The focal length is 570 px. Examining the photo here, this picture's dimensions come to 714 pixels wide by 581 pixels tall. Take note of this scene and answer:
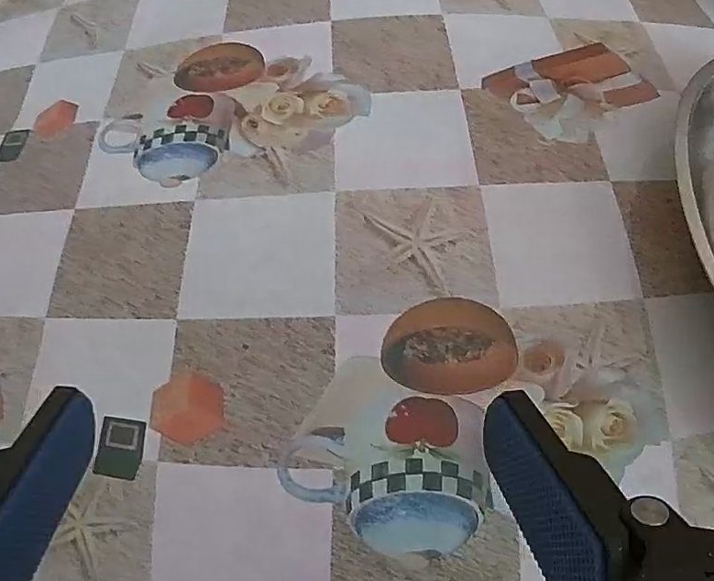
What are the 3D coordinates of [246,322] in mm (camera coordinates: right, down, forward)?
(-45, 13, 228)

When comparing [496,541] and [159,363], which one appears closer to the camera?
[496,541]

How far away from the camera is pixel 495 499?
7.52 inches

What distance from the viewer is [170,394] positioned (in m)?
0.214

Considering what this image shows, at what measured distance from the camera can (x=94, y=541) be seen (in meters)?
0.187

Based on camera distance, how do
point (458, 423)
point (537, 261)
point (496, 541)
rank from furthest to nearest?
point (537, 261), point (458, 423), point (496, 541)

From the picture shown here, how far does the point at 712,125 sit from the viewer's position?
0.813 feet

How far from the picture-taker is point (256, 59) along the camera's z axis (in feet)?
0.973

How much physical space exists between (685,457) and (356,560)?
0.133 metres

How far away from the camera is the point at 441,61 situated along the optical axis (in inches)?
11.29

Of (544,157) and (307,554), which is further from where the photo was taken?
(544,157)

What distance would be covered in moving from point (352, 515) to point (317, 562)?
0.069ft

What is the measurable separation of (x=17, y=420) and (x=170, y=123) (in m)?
0.172

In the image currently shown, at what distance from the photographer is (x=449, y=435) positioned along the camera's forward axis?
0.203 m

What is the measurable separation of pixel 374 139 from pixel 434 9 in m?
0.109

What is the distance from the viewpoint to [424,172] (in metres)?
0.256

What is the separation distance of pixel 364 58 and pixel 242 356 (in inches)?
6.92

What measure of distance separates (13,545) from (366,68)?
0.278 m

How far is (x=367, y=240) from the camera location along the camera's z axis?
242 mm

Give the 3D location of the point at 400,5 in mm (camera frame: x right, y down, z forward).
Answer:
(31, -170, 309)

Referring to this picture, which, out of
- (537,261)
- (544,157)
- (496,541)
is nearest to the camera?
(496,541)

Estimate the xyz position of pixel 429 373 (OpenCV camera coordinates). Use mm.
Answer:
(28, 32, 215)
